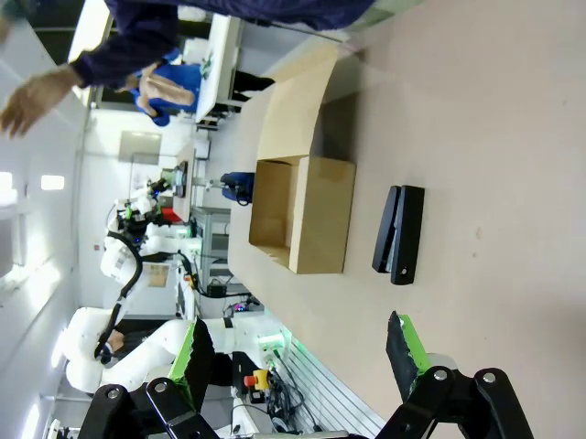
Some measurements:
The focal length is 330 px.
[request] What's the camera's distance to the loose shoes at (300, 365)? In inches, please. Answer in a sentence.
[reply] I don't see the loose shoes anywhere in the frame.
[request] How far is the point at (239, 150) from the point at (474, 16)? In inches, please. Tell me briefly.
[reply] Approximately 36.0 in.
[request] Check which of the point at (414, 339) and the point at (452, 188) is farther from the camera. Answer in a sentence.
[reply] That would be the point at (452, 188).
